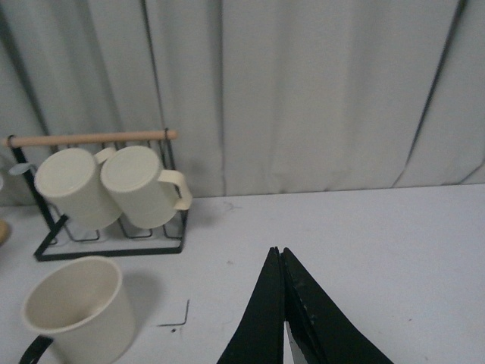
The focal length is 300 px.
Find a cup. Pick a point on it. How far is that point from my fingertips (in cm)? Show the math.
Where the fingertips would meet: pixel (266, 253), depth ≈ 10.0 cm
Cup: pixel (79, 326), depth ≈ 26.9 cm
Forward = object depth - fingertip depth = 26.9 - 10.0 = 16.9 cm
Right of the fingertips ≈ -15.5 cm
Down from the fingertips ≈ 10.4 cm
Distance = sqrt(forward^2 + right^2 + down^2) = sqrt(16.9^2 + (-15.5)^2 + 10.4^2) = 25.2 cm
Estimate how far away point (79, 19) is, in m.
0.394
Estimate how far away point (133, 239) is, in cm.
48.9
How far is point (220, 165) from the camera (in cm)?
54.2
